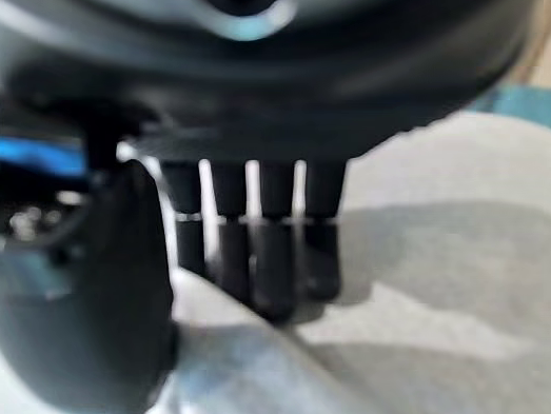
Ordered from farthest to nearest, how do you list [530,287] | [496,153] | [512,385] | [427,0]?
[496,153]
[530,287]
[512,385]
[427,0]

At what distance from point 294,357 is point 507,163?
22.1cm

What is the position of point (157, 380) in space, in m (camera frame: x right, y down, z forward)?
(-0.028, 0.041, 0.073)

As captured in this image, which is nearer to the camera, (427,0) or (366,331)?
(427,0)

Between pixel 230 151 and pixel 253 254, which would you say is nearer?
pixel 230 151

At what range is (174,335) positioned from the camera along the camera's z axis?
0.088 m

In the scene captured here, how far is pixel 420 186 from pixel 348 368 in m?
0.137

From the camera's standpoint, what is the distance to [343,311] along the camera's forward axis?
12.7cm

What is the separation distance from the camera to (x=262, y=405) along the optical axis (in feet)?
0.275

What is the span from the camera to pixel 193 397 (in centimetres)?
8.1

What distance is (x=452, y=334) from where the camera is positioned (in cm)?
12.2

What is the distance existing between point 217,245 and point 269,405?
0.060 meters

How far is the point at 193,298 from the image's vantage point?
0.104m

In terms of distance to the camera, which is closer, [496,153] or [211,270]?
[211,270]

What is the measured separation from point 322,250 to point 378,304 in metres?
0.033

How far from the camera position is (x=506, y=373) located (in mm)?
112

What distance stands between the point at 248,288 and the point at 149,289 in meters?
0.062

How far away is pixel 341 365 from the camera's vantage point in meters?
0.108

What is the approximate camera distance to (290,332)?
0.392 feet

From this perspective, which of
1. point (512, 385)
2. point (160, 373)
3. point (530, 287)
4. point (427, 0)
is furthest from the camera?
point (530, 287)

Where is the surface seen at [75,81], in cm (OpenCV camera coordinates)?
(-2.9, -1.8, 4.6)

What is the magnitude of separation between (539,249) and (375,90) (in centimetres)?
17.9

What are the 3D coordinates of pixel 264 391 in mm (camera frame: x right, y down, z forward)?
(-3, 52, 86)
